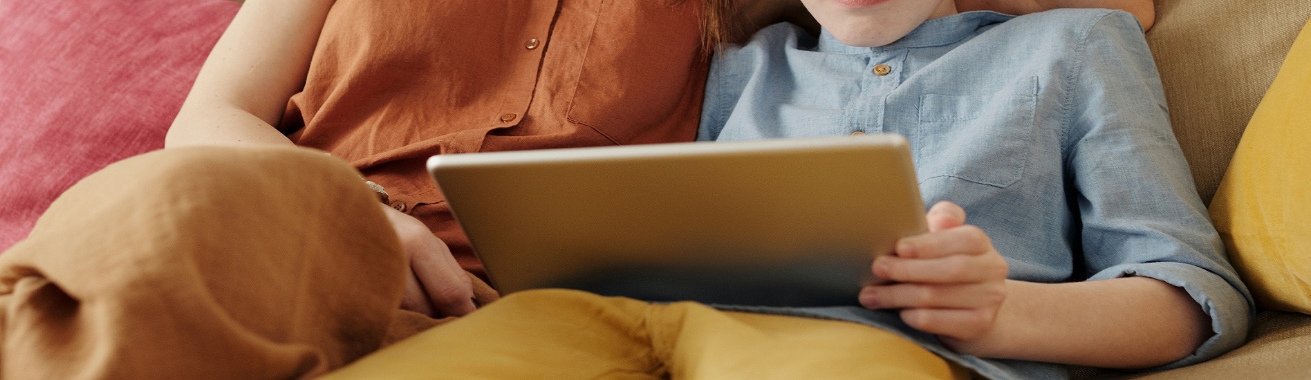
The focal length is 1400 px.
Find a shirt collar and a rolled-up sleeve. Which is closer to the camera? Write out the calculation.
Shirt collar: at (923, 34), depth ≈ 94.5 cm
Rolled-up sleeve: at (1142, 185), depth ≈ 80.9 cm
Compare the depths: 80.9 < 94.5
Closer to the camera: rolled-up sleeve
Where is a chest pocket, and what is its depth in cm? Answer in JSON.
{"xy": [977, 135], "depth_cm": 84.5}
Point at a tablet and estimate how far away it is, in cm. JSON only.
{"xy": [687, 216], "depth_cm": 66.3}
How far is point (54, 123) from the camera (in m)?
1.035
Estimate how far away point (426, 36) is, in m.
0.956
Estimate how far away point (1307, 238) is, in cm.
73.9
